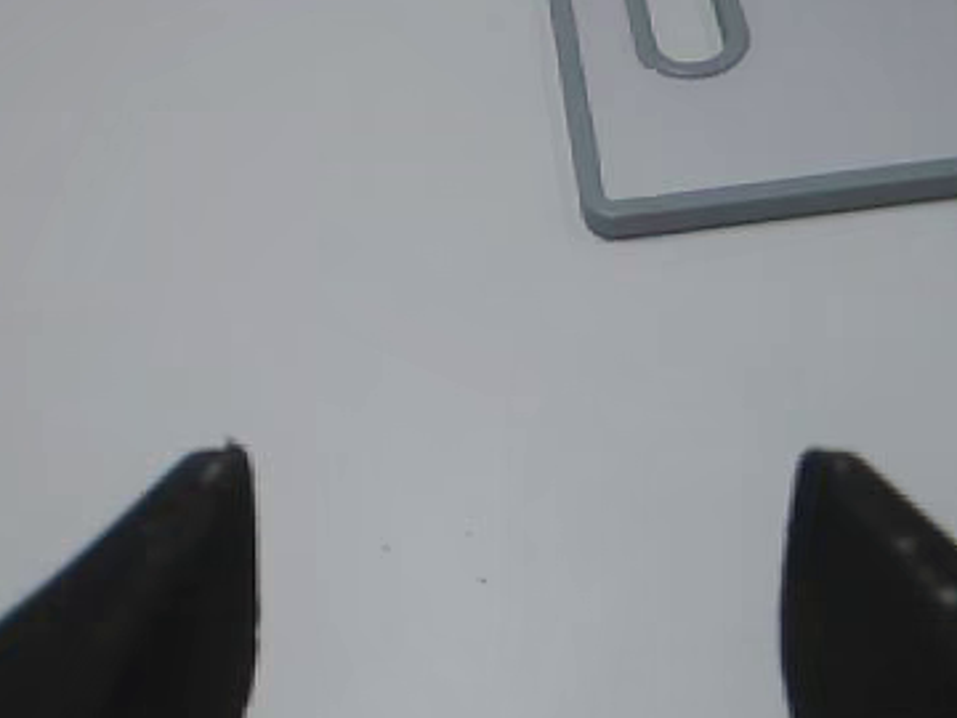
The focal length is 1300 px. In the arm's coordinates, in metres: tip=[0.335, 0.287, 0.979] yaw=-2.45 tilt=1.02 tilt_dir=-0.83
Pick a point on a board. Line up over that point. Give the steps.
Board: pixel (833, 105)
Where the gripper would land: below the image
Gap right in the image ≈ 0.092 m
Gap up in the image ≈ 0.242 m
Image right, in the arm's axes = (cos(yaw), sin(yaw)) = (cos(-2.45), sin(-2.45)) = (-0.770, -0.638)
Image up, in the arm's axes = (-sin(yaw), cos(yaw)) = (0.638, -0.770)
Move = gap right × image right + gap up × image up = 0.092 × (-0.770, -0.638) + 0.242 × (0.638, -0.770) = (0.084, -0.245) m
Goal = tip + move = (0.335, 0.287) + (0.084, -0.245) = (0.419, 0.042) m
Length of the move = √(0.084² + (-0.245)²) = 0.259 m
Already lined up (within 0.02 m)? 0.259 ≥ 0.02, so no
